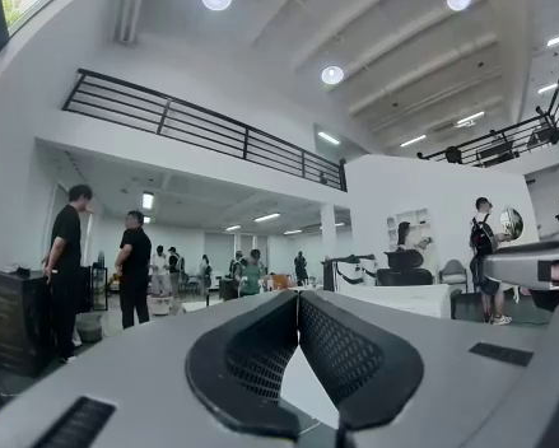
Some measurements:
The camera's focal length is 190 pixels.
Which is at less depth: the spot at pixel (298, 231) or the spot at pixel (330, 242)?
Answer: The spot at pixel (330, 242).
How far would I have to move to get from the spot at pixel (330, 242) to the spot at pixel (279, 180) in a straight line?
Answer: Around 1.90 m.
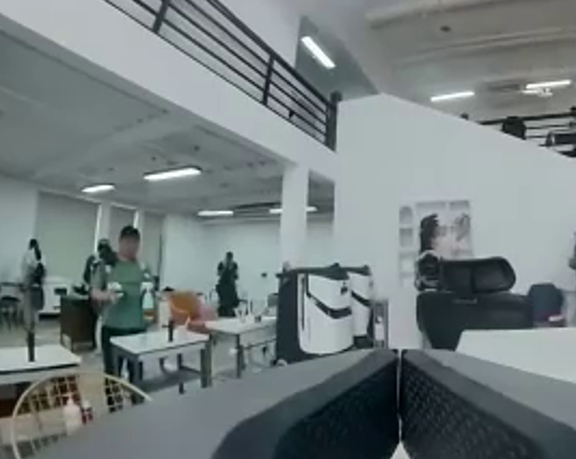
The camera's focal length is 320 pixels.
Which is at less depth: the spot at pixel (380, 197) or the spot at pixel (443, 42)?
Answer: The spot at pixel (380, 197).
How far would I have to move to get from the spot at pixel (471, 20) to the spot at pixel (380, 197) in a straight line?
Answer: Around 4.89 m.
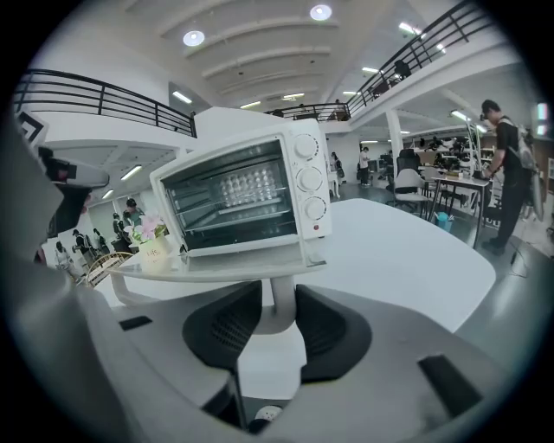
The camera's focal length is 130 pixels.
Which is at less depth: the spot at pixel (345, 157) or the spot at pixel (204, 120)?
Answer: The spot at pixel (204, 120).
How far would I have to move to get from the spot at pixel (204, 120) to the spot at pixel (345, 155) in a straight line?
Answer: Around 6.75 m.
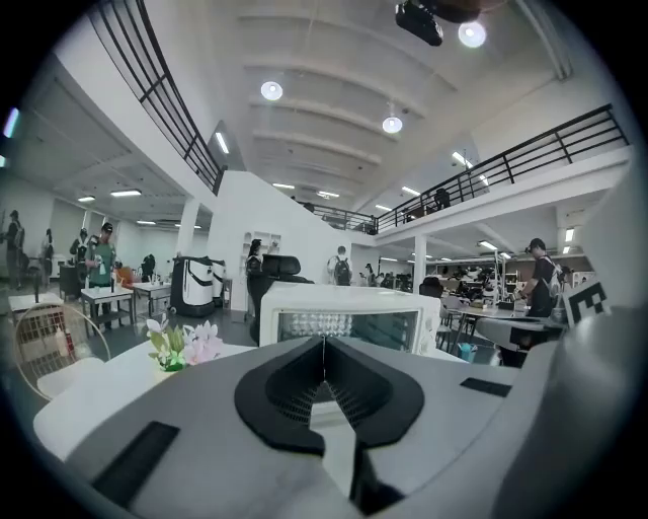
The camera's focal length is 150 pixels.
Which is at less depth: the spot at pixel (407, 143) or the spot at pixel (192, 214)?
Answer: The spot at pixel (192, 214).
How far would I have to move to get from the spot at pixel (206, 192) to the spot at pixel (465, 287) in a straight line?
Answer: Around 6.80 m.
